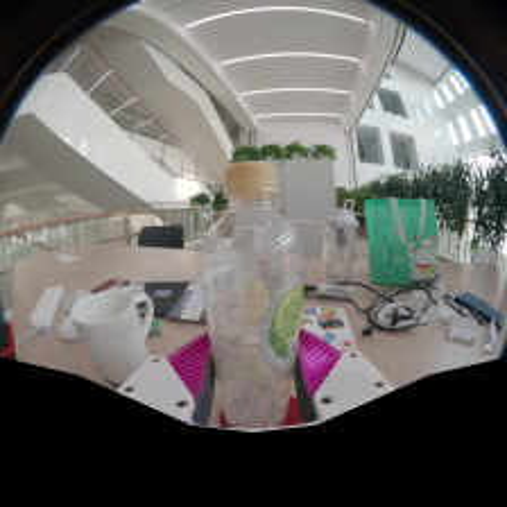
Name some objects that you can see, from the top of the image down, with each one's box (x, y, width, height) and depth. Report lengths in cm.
1. green plant: [283, 140, 25, 18]; 275.6 cm
2. green plant: [231, 145, 29, 18]; 289.8 cm
3. green plant: [260, 145, 23, 16]; 285.8 cm
4. green plant: [310, 145, 27, 16]; 269.2 cm
5. clear water bottle: [204, 163, 99, 265]; 9.1 cm
6. green plant: [337, 186, 39, 27]; 267.0 cm
7. green plant: [213, 190, 16, 20]; 334.1 cm
8. green plant: [190, 192, 20, 14]; 328.1 cm
9. green paper bag: [364, 197, 75, 88]; 42.8 cm
10. clear water bottle: [326, 208, 32, 75]; 46.2 cm
11. black chair: [138, 224, 45, 25]; 151.5 cm
12. black cable: [303, 274, 136, 61]; 38.0 cm
13. black notebook: [145, 281, 45, 36]; 43.6 cm
14. white mug: [70, 292, 84, 93]; 14.1 cm
15. sticker sheet: [301, 306, 57, 45]; 32.7 cm

